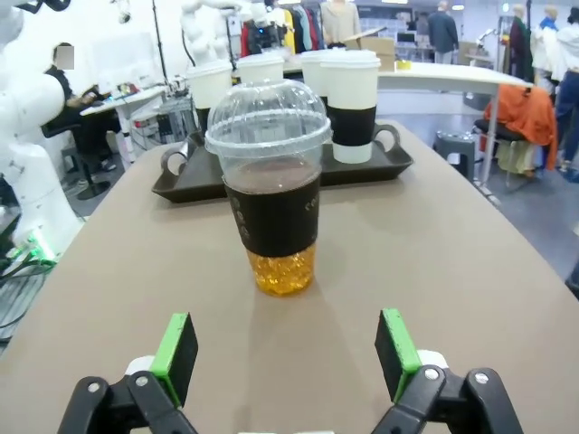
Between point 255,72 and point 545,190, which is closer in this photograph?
point 255,72

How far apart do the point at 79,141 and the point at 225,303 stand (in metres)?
3.090

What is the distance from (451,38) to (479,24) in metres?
0.782

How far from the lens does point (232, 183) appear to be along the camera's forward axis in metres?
0.227

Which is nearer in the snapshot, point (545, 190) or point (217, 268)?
point (217, 268)

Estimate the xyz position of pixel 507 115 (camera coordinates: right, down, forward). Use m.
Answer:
(1.715, -0.872, 2.085)

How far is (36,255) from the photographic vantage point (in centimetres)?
56.3

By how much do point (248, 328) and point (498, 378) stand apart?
0.210m

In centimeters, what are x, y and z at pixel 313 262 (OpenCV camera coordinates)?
(2.1, 3.3, 28.9)

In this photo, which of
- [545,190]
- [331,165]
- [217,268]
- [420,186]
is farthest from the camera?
[545,190]

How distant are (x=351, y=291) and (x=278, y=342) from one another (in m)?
0.082

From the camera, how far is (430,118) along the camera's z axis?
375.1 centimetres

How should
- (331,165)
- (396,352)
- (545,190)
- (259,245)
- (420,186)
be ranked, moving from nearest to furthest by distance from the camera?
(396,352)
(259,245)
(420,186)
(331,165)
(545,190)

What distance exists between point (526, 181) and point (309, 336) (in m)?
2.853

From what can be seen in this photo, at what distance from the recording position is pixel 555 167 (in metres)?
2.414

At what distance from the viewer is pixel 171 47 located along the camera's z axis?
216.5 cm

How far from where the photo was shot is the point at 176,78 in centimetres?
230.4

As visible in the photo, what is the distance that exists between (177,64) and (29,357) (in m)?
2.552

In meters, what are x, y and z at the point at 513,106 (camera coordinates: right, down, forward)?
(1.731, -0.926, 2.002)

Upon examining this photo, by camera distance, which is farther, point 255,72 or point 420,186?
point 255,72

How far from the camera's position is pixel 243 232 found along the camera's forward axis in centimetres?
25.9

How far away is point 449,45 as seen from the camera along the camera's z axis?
467.6cm

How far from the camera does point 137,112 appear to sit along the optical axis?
7.907 ft
